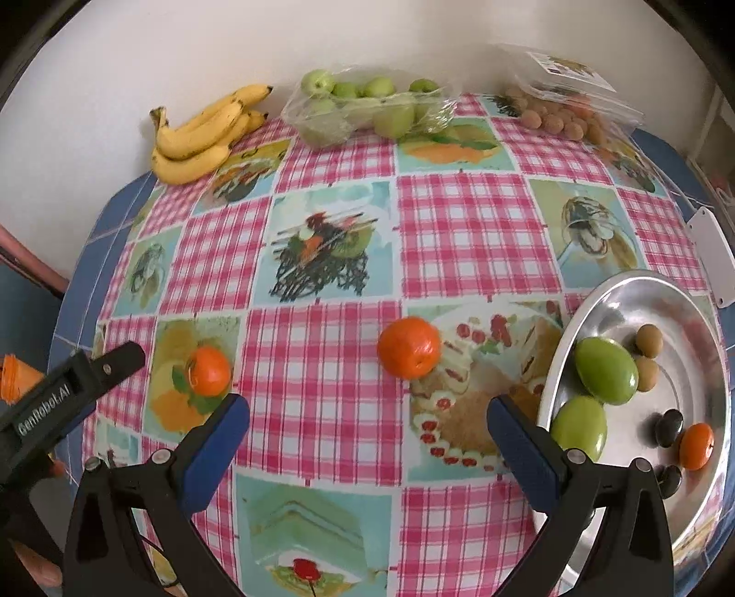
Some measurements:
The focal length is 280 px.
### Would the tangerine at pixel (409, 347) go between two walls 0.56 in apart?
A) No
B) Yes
A

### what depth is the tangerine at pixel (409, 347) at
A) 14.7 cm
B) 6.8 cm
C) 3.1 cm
A

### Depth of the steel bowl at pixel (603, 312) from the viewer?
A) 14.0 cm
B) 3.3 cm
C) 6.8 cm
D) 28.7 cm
A

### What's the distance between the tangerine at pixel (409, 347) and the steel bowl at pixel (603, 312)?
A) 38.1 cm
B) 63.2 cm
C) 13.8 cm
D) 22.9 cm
C

